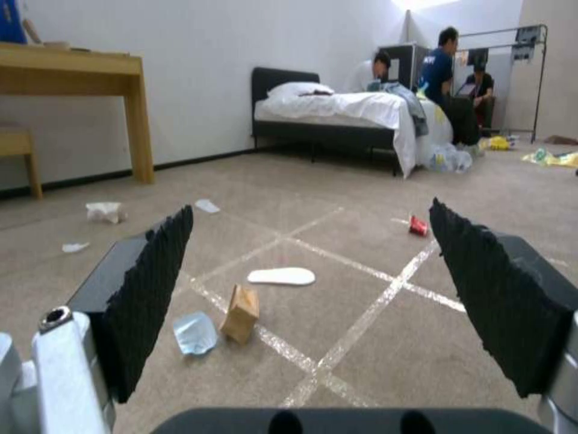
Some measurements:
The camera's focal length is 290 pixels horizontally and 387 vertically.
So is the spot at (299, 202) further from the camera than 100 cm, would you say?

yes

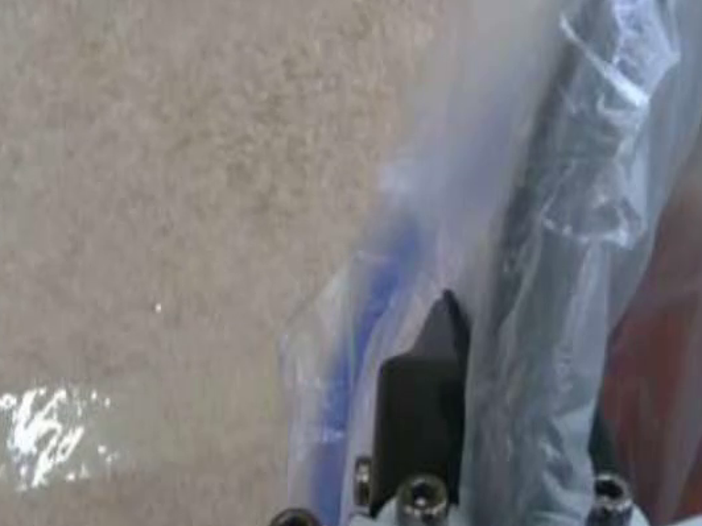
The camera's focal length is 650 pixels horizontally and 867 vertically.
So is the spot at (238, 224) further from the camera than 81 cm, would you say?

no

